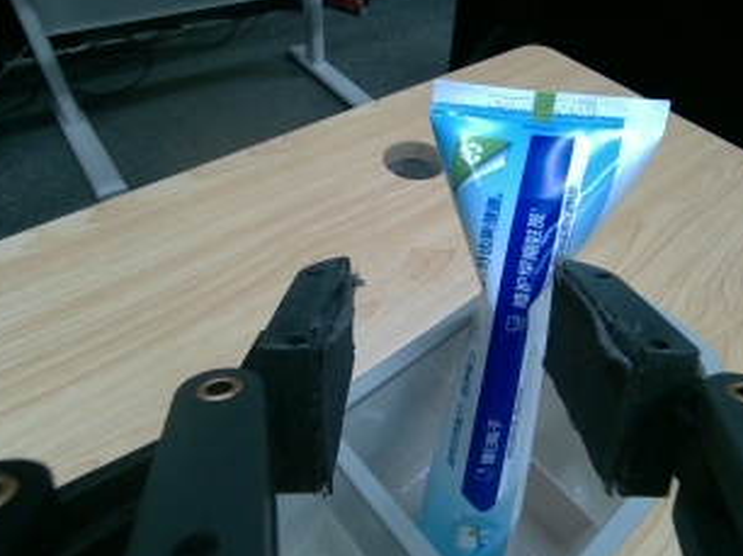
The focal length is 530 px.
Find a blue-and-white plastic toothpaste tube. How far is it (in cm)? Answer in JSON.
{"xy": [545, 151], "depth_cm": 12.9}
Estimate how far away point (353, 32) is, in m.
1.95
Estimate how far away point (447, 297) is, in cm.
32.2
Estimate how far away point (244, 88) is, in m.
1.61
